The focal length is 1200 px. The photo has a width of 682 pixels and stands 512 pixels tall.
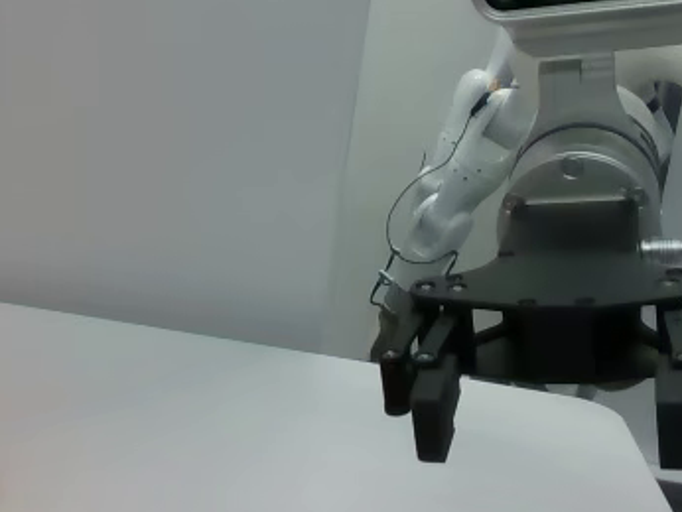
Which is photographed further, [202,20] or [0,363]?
[202,20]

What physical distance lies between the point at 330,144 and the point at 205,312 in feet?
0.484

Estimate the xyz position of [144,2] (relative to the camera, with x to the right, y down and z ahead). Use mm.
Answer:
(-132, -171, 799)

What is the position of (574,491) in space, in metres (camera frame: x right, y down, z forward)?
(0.122, 0.124, 0.652)

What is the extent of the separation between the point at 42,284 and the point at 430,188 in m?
1.272

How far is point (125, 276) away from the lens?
2.749 feet

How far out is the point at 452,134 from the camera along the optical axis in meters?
2.137

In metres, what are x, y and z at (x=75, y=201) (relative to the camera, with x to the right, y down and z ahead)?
(-0.185, -0.038, 0.826)

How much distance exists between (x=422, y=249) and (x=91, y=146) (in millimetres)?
1189

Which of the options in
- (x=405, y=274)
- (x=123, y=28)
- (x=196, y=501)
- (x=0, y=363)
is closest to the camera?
(x=196, y=501)

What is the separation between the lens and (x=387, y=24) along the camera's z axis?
99.90 inches

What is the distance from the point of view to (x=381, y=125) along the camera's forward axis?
8.490 feet

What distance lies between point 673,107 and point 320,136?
1.343 metres

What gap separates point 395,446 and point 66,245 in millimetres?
296

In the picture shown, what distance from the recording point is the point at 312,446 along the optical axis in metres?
0.652

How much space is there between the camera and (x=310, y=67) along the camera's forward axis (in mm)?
812

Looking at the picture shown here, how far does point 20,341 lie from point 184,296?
5.41 inches

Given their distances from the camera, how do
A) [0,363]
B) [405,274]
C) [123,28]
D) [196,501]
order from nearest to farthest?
[196,501]
[0,363]
[123,28]
[405,274]

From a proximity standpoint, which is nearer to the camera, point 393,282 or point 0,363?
point 0,363

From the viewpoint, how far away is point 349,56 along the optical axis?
811 millimetres

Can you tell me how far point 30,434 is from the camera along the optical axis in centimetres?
60.9

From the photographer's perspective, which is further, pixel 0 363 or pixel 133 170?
pixel 133 170

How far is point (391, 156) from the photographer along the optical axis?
260.8 cm
